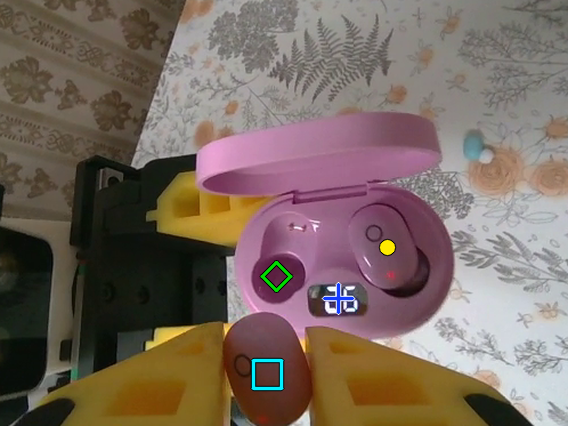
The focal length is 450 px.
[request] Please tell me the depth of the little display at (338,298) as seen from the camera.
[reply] 0.116 m
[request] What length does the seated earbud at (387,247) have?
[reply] 0.022 m
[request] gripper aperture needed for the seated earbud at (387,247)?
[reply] 0.014 m
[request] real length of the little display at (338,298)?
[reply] 0.015 m
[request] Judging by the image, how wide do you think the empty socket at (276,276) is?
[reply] 0.015 m
